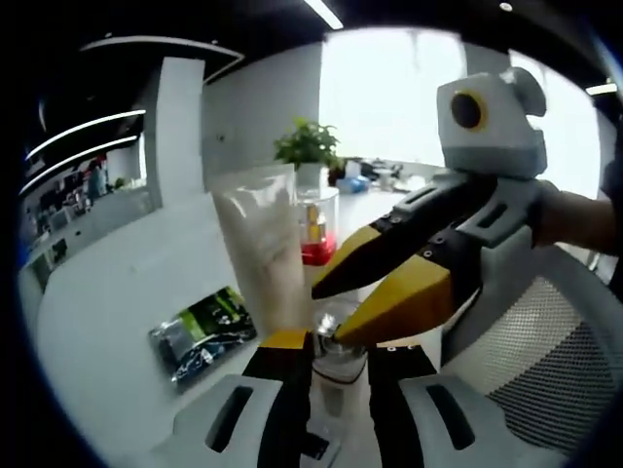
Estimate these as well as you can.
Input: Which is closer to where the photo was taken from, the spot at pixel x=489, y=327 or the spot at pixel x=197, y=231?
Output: spot at pixel x=489, y=327
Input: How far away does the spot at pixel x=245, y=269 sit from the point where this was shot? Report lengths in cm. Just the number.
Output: 8.6
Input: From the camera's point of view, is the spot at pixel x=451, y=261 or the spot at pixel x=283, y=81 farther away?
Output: spot at pixel x=283, y=81
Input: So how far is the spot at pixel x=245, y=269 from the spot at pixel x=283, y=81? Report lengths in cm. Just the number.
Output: 284.4
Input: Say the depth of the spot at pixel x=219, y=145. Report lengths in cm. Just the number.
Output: 250.3
